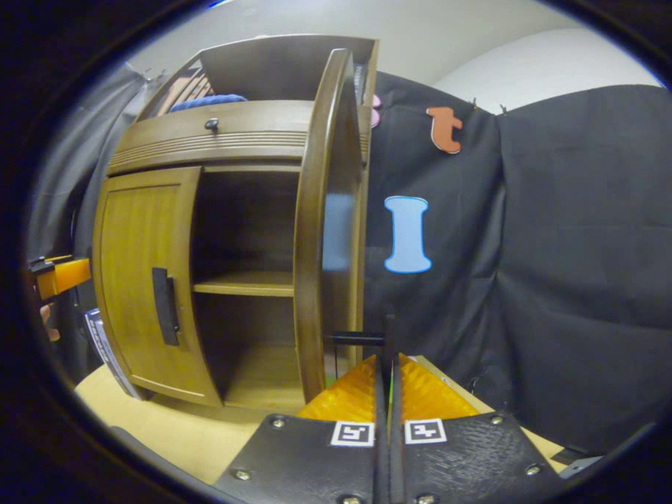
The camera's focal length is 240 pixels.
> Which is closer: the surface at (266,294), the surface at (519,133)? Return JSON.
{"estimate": "surface at (266,294)"}
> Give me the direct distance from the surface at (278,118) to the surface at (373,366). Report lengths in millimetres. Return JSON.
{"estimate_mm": 433}
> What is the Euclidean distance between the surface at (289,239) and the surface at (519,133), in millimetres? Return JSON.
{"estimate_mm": 1191}
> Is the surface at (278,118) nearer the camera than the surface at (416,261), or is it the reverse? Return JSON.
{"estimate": "surface at (278,118)"}
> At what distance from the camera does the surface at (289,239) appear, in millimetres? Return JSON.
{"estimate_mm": 712}
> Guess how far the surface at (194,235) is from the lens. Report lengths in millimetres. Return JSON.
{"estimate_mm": 354}
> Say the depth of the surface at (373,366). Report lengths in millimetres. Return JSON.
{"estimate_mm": 116}
